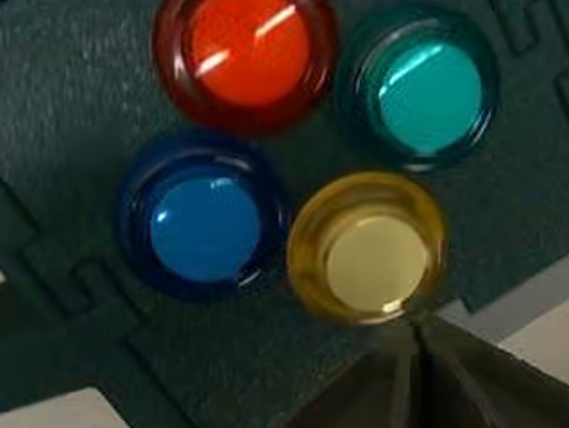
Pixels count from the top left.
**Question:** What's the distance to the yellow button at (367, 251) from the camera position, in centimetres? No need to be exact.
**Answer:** Looks like 15 centimetres.

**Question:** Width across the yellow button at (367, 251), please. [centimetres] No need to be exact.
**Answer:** Approximately 3 centimetres.

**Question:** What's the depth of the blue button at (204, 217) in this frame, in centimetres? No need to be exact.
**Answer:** Estimated at 14 centimetres.

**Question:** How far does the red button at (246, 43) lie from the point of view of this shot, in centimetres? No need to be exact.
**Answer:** It's about 13 centimetres away.

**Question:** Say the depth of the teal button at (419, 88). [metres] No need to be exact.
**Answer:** Around 0.14 metres.

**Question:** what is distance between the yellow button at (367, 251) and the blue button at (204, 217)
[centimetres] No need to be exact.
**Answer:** Best guess: 3 centimetres.

